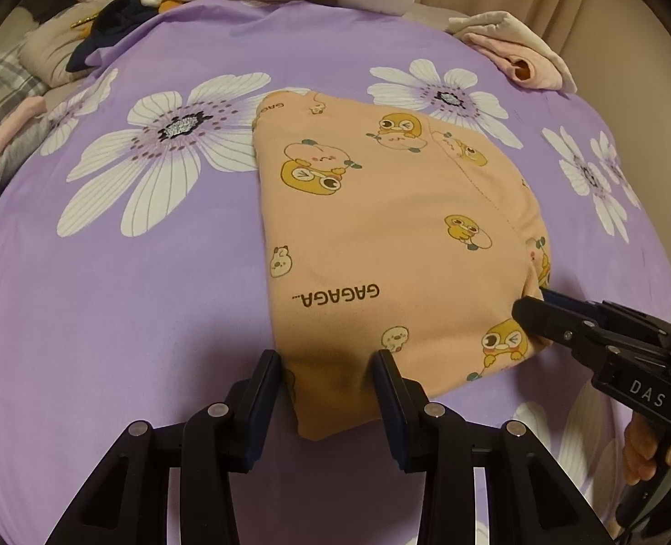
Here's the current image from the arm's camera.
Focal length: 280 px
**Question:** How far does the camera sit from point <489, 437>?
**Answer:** 0.065m

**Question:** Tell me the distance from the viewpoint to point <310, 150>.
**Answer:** 0.155m

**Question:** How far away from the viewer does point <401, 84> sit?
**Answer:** 0.312m

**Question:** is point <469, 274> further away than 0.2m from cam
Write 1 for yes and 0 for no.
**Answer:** 0

